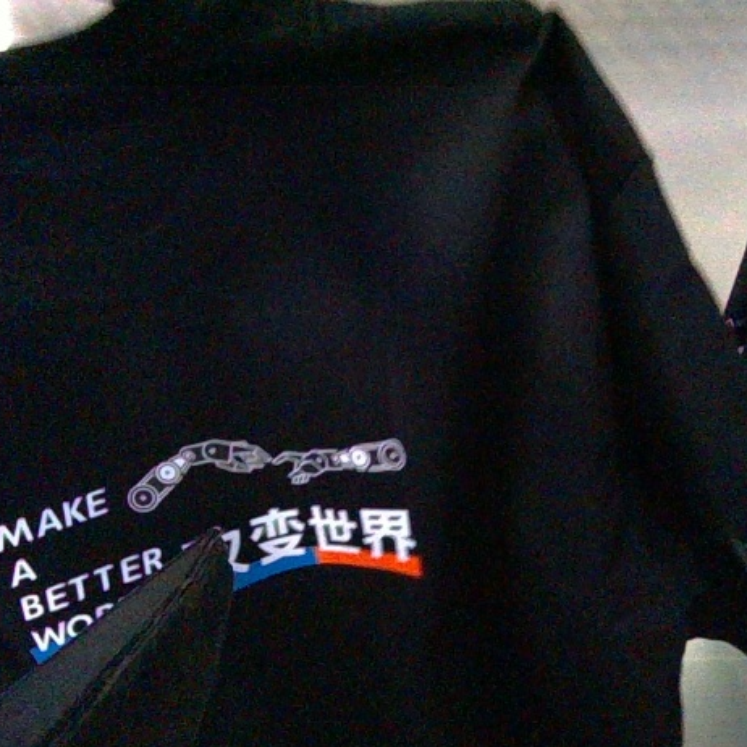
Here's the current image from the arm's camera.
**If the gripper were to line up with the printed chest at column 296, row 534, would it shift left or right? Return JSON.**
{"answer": "left"}

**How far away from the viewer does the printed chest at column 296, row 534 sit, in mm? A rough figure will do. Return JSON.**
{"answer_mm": 318}

